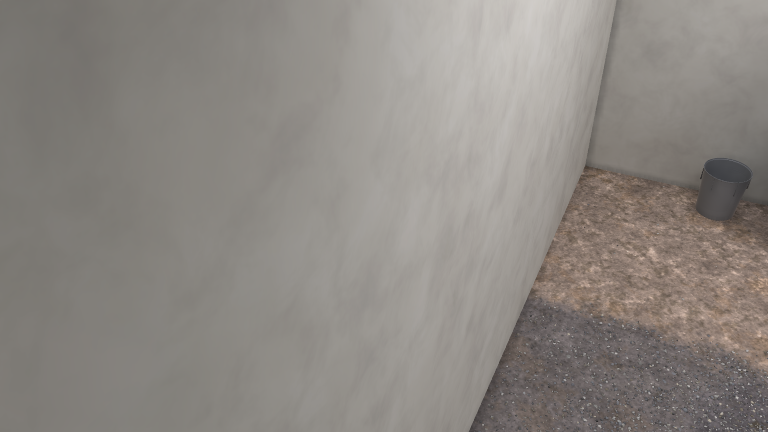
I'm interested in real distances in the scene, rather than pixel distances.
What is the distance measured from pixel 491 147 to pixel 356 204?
81.3cm

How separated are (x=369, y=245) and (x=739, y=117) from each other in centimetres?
307.2

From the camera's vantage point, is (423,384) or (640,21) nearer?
(423,384)

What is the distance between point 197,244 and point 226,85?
0.17 meters

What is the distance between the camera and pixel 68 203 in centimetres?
53.8

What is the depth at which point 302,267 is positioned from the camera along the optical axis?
94.5cm

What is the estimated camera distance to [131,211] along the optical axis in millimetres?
605

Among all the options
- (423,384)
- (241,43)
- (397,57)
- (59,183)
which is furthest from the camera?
(423,384)

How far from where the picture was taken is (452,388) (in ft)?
6.94

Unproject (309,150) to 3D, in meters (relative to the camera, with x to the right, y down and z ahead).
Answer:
(-0.099, -0.087, 0.878)

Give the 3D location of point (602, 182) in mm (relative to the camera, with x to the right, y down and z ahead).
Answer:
(1299, -199, 3920)

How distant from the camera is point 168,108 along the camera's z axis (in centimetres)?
61.5

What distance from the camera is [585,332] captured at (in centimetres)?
299.8

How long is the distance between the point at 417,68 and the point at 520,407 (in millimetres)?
1924

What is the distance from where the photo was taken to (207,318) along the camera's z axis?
2.494 ft

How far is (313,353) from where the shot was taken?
105.6 cm

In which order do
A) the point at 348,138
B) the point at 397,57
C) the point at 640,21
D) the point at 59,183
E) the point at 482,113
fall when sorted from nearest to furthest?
the point at 59,183 → the point at 348,138 → the point at 397,57 → the point at 482,113 → the point at 640,21

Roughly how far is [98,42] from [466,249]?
1.39 metres

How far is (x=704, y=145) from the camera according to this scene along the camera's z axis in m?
3.66

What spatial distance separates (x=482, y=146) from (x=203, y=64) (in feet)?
3.72

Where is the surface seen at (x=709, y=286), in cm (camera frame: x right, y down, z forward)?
(158.5, 34.3, 321.0)

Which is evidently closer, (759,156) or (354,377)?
(354,377)

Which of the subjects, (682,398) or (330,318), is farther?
(682,398)
